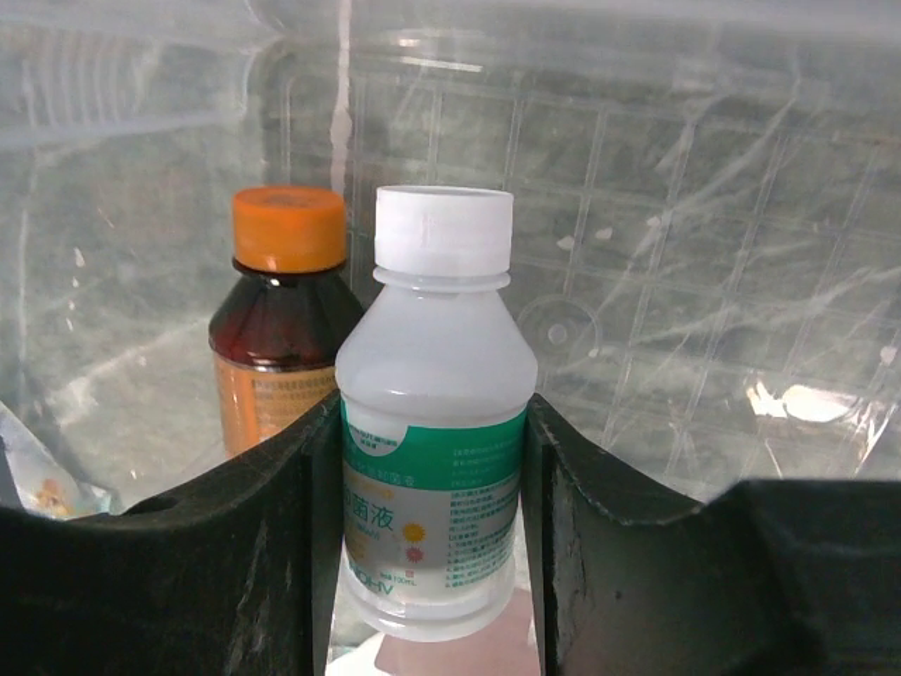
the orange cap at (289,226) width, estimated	2.8 centimetres.
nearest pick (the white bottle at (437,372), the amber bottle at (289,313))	The white bottle.
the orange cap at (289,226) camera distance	13.7 centimetres.
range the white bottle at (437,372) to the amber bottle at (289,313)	5.7 centimetres.
